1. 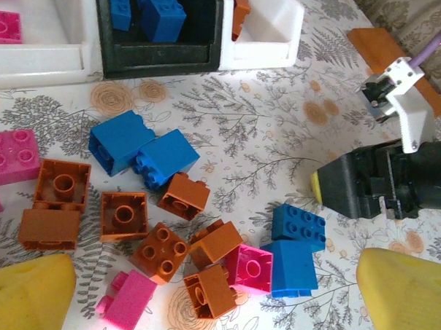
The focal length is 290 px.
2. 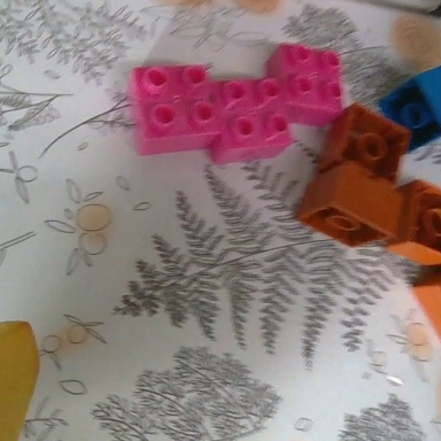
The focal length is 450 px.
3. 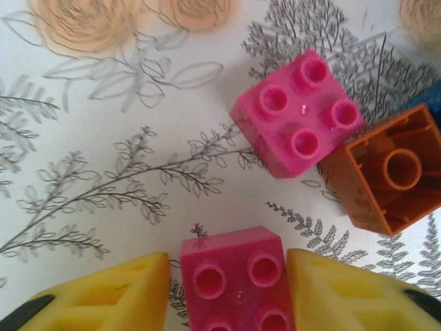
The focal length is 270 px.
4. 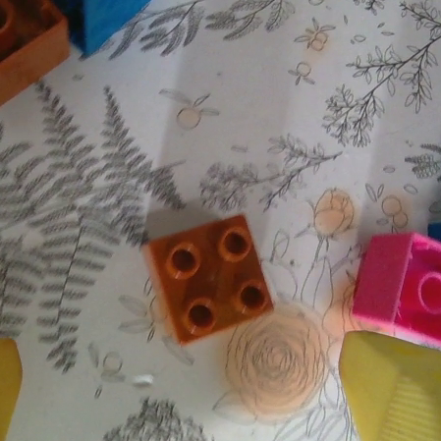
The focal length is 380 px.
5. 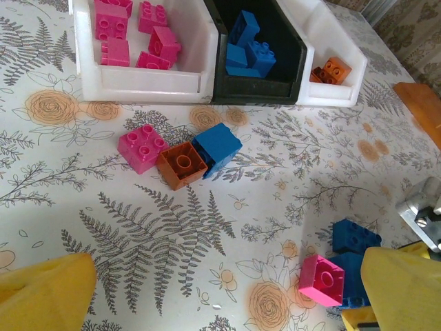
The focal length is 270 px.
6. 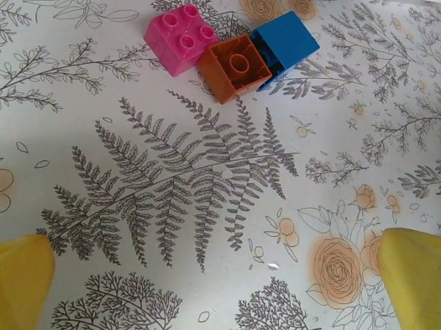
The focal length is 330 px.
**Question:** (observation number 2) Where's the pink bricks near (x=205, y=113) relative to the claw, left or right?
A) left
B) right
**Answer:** A)

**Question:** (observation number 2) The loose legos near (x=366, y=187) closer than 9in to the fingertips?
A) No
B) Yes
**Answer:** B)

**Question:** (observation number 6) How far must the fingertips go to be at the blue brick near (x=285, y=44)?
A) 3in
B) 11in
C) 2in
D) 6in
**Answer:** D)

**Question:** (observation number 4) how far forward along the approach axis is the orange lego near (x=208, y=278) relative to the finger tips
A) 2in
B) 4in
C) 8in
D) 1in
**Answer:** D)

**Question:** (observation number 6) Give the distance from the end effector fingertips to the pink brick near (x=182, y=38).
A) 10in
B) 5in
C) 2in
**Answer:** B)

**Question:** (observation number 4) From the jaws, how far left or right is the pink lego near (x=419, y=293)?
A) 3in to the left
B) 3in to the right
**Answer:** B)

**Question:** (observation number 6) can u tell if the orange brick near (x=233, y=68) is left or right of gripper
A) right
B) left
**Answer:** A)

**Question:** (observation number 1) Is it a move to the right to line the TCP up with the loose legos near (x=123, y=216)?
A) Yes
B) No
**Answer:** B)

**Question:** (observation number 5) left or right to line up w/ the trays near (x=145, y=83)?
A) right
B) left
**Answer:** B)

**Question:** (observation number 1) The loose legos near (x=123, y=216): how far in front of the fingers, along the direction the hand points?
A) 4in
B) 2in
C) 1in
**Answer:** A)

